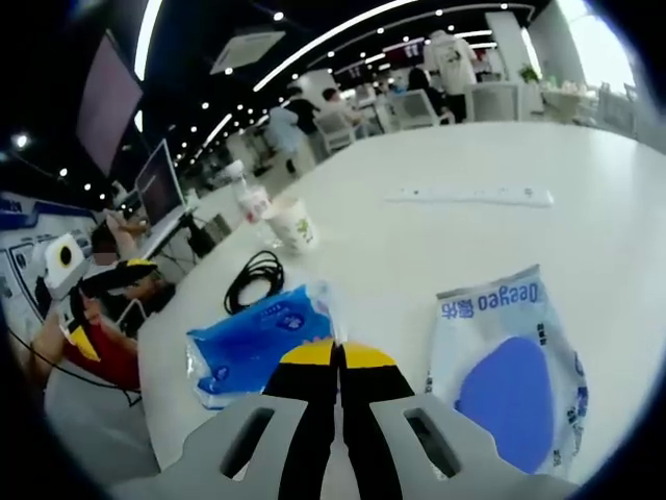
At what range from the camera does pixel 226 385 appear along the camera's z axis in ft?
0.412

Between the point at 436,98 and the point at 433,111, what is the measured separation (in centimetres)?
21.0

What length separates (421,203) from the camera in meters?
0.324

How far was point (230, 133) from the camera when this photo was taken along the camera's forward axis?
3876 millimetres

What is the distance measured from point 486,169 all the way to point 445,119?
2.041 m

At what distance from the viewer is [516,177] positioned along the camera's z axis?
0.269 metres

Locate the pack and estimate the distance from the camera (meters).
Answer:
(256, 339), 0.140 meters

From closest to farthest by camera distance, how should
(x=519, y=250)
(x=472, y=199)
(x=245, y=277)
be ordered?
(x=519, y=250) → (x=472, y=199) → (x=245, y=277)

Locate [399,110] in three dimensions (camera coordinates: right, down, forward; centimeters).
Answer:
(63.2, -138.2, 189.8)

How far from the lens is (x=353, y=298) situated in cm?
23.2

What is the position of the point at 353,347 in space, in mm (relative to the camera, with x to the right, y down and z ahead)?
(8, 50, 100)

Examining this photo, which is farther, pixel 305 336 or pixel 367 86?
pixel 367 86

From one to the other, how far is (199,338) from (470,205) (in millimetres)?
353

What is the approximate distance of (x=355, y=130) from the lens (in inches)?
103.41

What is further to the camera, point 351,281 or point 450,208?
point 450,208

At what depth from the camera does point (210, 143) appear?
3.719m

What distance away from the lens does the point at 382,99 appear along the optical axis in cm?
288.8

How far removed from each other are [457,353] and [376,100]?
358.1 cm

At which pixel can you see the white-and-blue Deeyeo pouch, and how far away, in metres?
[510,359], 0.101 metres
